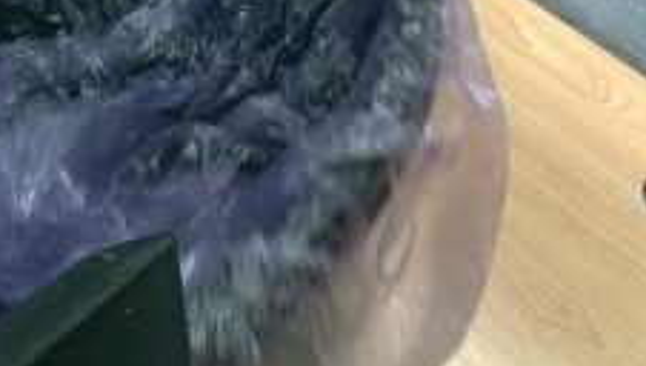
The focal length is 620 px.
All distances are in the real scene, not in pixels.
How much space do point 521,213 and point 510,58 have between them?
0.148 m

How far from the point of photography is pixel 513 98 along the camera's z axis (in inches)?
18.75

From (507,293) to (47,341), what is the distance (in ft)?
1.173

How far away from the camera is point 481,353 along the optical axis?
14.43 inches

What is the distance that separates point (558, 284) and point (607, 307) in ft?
0.113

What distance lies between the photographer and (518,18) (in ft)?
1.725

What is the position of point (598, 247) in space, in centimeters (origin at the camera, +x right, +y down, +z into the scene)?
(18.8, 4.4, 39.9)

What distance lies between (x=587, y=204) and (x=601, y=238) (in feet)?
0.094

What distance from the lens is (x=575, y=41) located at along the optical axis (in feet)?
1.664

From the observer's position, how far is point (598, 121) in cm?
45.9

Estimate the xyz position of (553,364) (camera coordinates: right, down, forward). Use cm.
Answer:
(14.0, 11.1, 35.8)

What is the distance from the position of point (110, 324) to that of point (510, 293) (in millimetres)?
349

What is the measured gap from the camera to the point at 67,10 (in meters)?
0.280

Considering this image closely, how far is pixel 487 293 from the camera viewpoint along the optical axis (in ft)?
1.269

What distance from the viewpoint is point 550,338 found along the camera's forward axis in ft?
1.204

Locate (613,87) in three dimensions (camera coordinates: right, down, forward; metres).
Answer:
(0.235, -0.079, 0.477)

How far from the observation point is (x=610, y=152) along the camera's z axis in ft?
1.451
